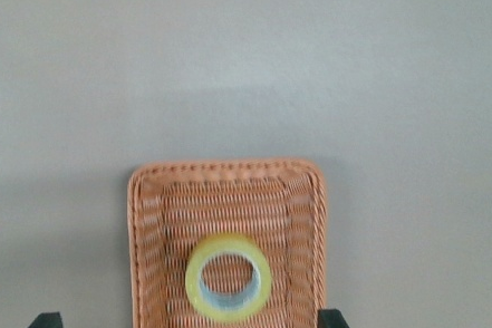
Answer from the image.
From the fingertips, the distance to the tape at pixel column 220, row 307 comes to 432 mm.
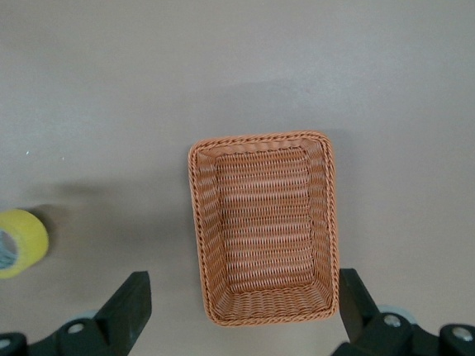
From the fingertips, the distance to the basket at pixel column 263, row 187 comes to 435 mm.
